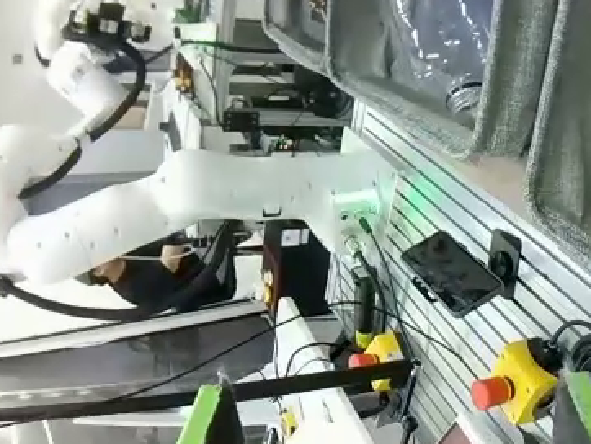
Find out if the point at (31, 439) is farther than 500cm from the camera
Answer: no
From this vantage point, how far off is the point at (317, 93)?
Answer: 266.8cm
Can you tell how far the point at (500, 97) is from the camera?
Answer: 41.6cm
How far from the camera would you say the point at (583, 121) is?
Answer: 36.4cm
